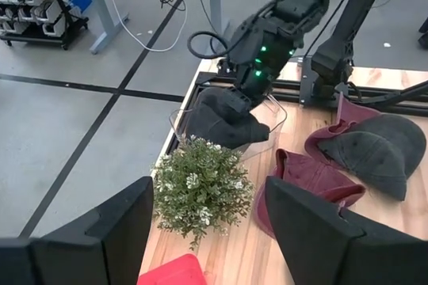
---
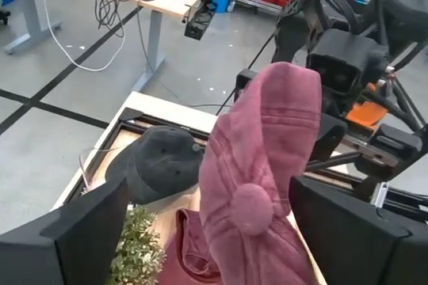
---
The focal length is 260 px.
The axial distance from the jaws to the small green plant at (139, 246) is twenty-one centimetres.
